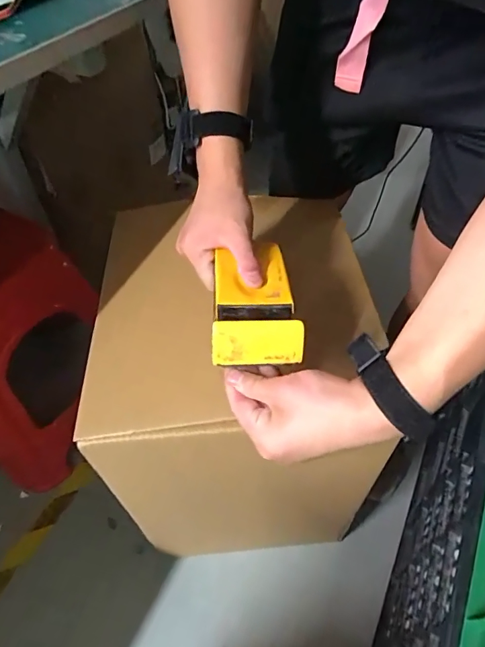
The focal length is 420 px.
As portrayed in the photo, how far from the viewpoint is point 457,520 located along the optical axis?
1.720 feet

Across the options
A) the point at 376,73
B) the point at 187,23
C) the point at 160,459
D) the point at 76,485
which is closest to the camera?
the point at 187,23

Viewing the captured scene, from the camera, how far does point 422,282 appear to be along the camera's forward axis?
0.562 meters

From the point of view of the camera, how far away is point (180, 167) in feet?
1.484

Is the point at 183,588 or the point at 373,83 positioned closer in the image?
the point at 373,83

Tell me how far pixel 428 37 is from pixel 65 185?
78.4cm

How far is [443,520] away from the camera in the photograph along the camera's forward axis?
585 mm

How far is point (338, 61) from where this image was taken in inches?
18.65

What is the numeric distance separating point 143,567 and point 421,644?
0.496 meters

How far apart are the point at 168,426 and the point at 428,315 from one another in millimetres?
255

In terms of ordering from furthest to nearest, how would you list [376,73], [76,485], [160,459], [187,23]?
1. [76,485]
2. [160,459]
3. [376,73]
4. [187,23]

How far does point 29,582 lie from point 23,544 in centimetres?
7.1

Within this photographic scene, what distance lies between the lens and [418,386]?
27.5cm

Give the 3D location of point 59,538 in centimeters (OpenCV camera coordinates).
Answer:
(-35.4, 41.5, 81.7)

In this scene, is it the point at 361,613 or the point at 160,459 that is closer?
the point at 160,459

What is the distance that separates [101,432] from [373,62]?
48.8cm

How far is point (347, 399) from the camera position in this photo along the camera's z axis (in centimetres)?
29.4

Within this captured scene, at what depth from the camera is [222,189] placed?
0.399 m

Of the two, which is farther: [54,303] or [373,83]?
[54,303]

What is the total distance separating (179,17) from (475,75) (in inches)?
11.48

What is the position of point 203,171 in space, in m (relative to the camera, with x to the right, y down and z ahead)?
(-0.038, -0.148, 0.413)

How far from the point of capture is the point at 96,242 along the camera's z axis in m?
1.038

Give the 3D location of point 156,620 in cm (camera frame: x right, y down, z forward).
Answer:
(-14.6, 50.6, 72.1)
